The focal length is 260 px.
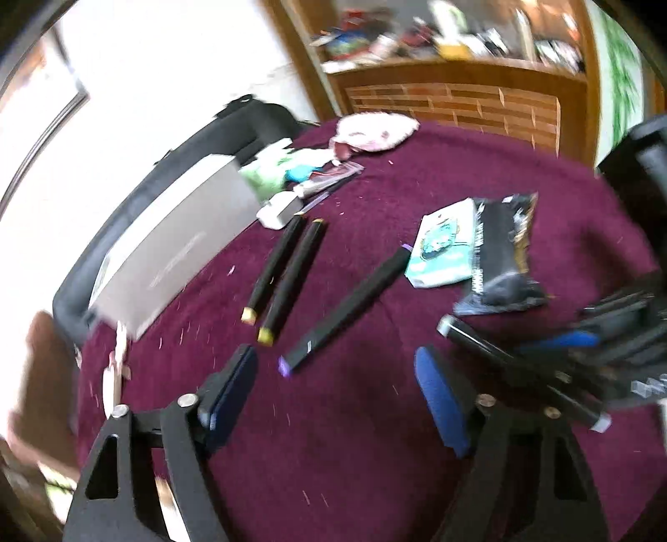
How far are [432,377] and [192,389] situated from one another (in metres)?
0.23

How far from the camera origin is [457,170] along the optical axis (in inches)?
10.66

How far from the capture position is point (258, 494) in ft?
0.44

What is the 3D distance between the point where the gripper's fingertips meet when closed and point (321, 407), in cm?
6.7

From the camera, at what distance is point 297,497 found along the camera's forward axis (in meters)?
0.13

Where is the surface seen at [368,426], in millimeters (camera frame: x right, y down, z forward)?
(23, 95, 148)

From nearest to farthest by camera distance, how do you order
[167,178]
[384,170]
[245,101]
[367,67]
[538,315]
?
[538,315], [384,170], [367,67], [167,178], [245,101]

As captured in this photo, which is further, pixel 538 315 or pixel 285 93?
pixel 285 93

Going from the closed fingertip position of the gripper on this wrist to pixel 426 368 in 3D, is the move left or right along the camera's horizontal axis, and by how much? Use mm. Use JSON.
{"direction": "right", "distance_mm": 41}

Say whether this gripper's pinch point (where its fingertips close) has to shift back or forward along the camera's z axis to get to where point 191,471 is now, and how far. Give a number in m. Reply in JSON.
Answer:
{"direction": "back", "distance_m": 0.086}

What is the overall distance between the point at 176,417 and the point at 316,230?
0.23 meters

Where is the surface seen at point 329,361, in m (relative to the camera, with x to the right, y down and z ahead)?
(-0.004, 0.061, 0.188)

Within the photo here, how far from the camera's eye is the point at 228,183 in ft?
0.97

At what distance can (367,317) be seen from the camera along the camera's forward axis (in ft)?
0.65

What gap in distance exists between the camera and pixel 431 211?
245 millimetres

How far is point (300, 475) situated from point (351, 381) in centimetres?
8.0

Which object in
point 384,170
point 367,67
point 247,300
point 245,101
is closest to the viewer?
point 247,300

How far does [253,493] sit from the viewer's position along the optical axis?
0.14 m

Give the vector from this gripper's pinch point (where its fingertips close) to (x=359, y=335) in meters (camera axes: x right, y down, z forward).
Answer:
(0.019, 0.007, 0.062)

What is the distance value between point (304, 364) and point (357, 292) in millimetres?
70

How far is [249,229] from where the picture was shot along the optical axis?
34.1cm

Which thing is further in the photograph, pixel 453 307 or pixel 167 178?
pixel 167 178

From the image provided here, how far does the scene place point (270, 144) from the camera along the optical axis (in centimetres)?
120.5

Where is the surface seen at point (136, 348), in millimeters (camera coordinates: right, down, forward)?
(-297, 99, 289)

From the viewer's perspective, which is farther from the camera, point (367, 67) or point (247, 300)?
point (367, 67)

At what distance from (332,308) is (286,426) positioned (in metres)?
0.10

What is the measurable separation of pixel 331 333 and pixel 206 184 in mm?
240
